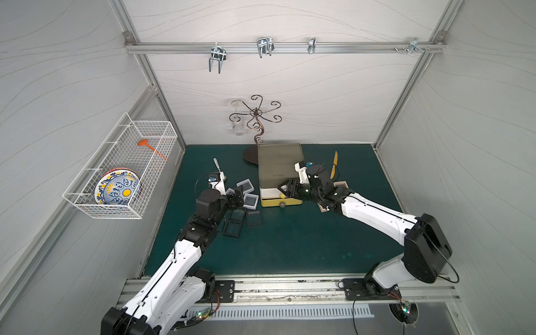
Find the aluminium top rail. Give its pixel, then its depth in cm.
(131, 48), 78.7 cm
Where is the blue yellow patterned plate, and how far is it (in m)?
(120, 186), 0.639 m
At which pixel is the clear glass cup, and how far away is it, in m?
(239, 130), 1.055 m
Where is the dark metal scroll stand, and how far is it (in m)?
(254, 123), 0.860 m
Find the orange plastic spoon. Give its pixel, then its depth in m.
(144, 142), 0.798 m
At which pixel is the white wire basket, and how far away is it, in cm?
(122, 179), 63.6 cm
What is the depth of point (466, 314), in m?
0.72
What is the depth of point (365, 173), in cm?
111.6
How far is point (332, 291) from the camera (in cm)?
76.3
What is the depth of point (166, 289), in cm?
44.7
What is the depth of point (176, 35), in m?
0.81
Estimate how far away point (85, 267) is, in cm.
60.7
